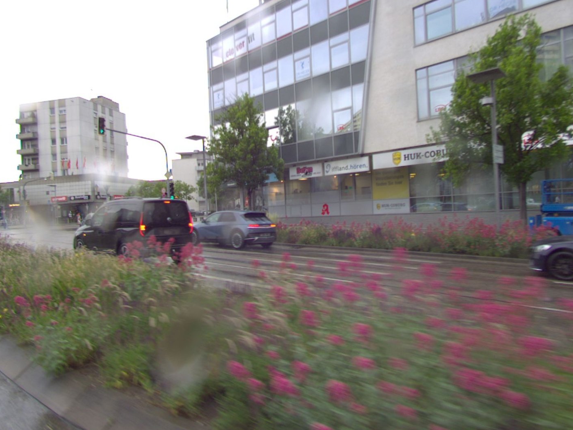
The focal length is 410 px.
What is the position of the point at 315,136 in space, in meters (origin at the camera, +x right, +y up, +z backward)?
(2.01, 5.38, -28.65)

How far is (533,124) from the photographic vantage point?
16.5m

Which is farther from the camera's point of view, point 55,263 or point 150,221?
point 150,221

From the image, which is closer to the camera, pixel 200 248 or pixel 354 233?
pixel 200 248

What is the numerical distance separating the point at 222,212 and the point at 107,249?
9753 millimetres

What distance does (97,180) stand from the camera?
6842cm

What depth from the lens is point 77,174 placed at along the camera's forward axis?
253 feet

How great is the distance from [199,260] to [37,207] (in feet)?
236

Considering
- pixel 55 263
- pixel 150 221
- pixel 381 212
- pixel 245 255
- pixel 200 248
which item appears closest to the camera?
pixel 200 248

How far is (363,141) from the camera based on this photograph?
25968 millimetres

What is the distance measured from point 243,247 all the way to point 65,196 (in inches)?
2491

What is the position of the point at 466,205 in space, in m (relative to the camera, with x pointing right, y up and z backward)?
(10.47, 0.54, -24.03)

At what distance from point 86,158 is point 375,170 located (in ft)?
225

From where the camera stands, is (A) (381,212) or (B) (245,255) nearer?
(B) (245,255)

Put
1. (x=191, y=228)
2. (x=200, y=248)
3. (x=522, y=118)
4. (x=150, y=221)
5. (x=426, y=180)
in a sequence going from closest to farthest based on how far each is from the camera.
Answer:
(x=200, y=248) → (x=150, y=221) → (x=191, y=228) → (x=522, y=118) → (x=426, y=180)

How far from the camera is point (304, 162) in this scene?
3018 cm

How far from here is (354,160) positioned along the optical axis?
87.8 ft

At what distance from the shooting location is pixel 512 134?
666 inches

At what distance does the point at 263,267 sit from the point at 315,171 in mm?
19197

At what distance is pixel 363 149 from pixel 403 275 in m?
18.0

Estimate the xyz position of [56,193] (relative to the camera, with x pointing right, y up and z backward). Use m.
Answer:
(-39.46, 3.60, -68.60)

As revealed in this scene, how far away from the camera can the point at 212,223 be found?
1744 cm

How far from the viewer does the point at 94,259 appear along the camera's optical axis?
6634 millimetres
